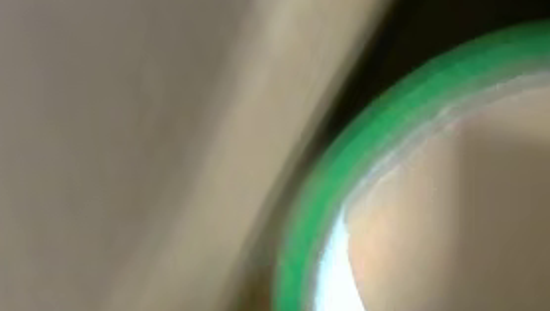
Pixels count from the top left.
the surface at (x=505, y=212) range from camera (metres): 0.14
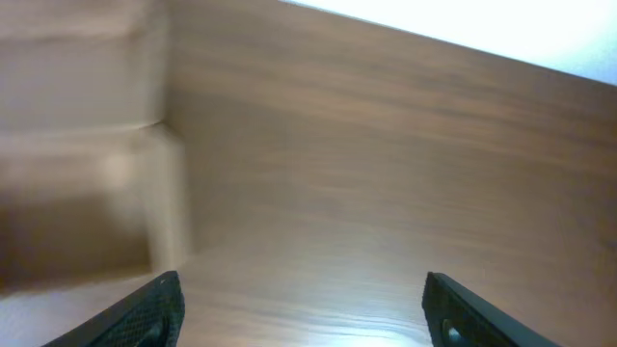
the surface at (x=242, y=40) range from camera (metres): 0.40
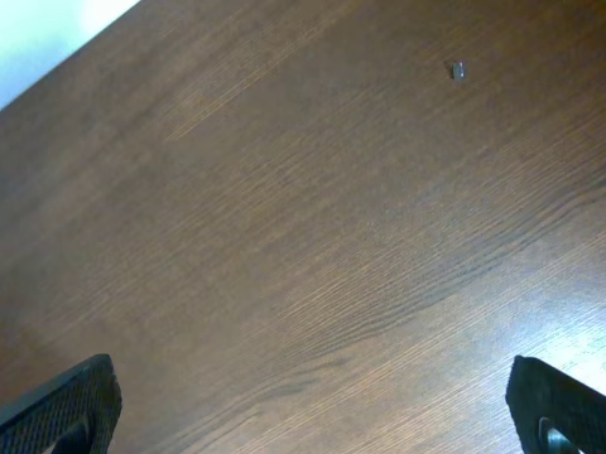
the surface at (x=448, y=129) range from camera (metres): 0.37
